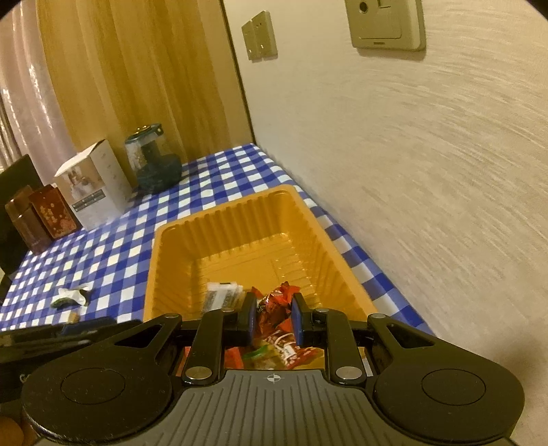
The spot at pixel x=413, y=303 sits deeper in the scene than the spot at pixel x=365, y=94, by 1.7 in.
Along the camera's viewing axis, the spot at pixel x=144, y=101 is 21.7 in out.
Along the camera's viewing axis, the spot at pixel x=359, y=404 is 1.8 in out.
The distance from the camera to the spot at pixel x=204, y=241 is 14.7 in.
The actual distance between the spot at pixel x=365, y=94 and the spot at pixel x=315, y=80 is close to 4.0 in.
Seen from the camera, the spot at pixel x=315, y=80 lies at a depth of 11.0 in.
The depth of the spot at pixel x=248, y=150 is 26.7 in.
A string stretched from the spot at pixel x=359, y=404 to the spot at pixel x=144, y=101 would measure 29.0 in.
